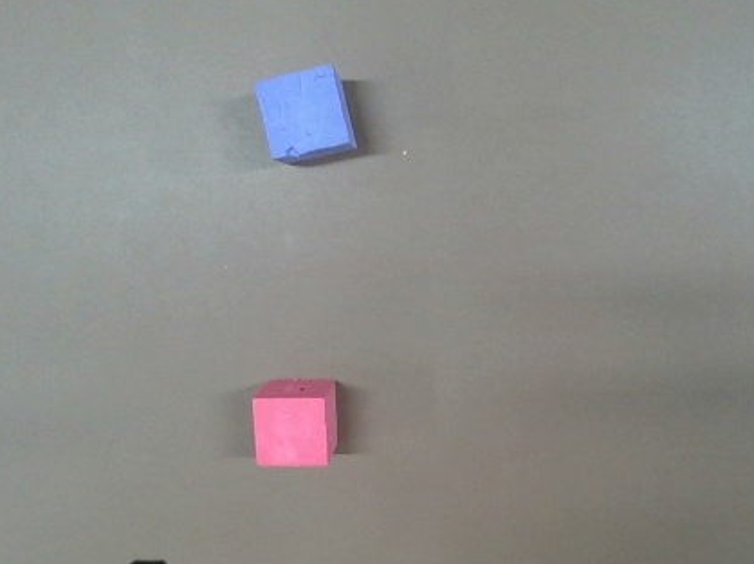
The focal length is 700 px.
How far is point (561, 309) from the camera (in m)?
0.610
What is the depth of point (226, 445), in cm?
63.7
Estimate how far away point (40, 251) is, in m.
0.606
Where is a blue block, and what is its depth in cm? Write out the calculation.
Position in the image: (303, 101)
Edges: (295, 73), (316, 157)
Apparent span = √((316 - 295)² + (157 - 73)²) = 87 px
Physical span ≈ 6.3 cm
Distance from the camera = focal length · physical span / apparent span = 700 · 6.3 / 87 = 50.7 cm
